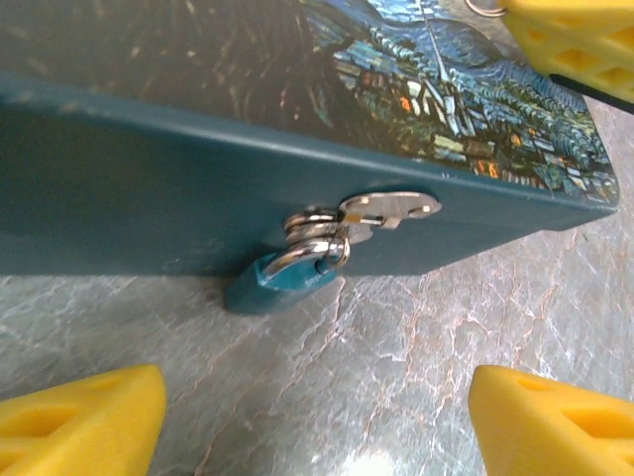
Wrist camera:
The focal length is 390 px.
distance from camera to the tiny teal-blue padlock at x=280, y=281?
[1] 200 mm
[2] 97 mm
[2]
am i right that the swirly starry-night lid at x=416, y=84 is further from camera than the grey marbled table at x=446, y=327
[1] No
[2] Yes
[1]
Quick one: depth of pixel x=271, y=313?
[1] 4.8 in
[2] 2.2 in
[1]
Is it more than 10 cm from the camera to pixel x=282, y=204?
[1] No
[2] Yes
[1]
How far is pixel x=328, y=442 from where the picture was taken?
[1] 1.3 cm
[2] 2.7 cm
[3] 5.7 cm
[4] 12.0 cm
[4]
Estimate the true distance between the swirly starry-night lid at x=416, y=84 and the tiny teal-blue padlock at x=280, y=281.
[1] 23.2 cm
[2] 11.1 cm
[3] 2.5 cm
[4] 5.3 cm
[4]
